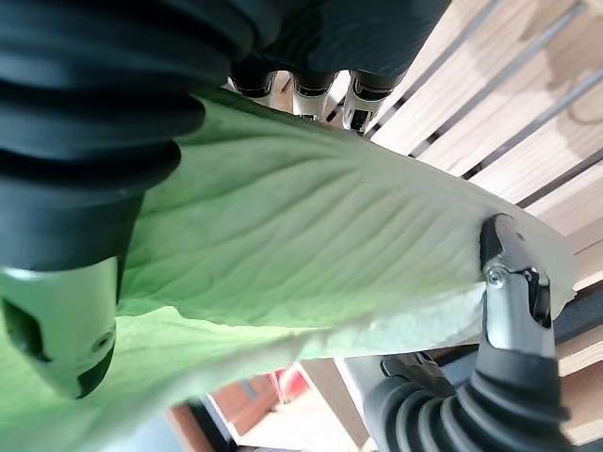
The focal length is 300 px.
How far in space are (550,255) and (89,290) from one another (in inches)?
9.49

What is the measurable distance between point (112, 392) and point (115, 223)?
0.081 metres

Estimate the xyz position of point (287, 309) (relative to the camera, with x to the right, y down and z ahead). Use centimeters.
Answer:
(0.0, 2.4, 10.5)

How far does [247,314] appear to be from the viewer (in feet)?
0.333

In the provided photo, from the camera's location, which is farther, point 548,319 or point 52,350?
point 548,319

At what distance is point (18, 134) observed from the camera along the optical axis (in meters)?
0.044

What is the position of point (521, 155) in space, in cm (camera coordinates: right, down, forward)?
(32.3, -11.7, 41.4)

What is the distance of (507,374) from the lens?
0.127 meters

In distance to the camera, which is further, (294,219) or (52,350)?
(294,219)

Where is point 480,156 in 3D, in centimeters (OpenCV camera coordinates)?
(28.2, -12.2, 43.9)

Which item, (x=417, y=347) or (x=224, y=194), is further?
(x=417, y=347)

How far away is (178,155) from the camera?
68 millimetres

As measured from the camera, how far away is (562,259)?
0.663 ft

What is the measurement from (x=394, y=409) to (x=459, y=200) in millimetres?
121

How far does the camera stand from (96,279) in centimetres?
6.7

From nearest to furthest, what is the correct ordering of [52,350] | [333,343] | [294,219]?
[52,350], [294,219], [333,343]

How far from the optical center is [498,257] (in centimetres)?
13.8

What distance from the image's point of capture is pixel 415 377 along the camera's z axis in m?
0.188

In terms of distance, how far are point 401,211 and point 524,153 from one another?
41.6cm

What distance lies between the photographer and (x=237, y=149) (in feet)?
0.298

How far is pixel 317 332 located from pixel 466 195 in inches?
4.01

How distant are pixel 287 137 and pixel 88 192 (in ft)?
0.200

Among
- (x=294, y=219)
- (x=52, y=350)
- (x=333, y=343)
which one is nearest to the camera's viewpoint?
(x=52, y=350)
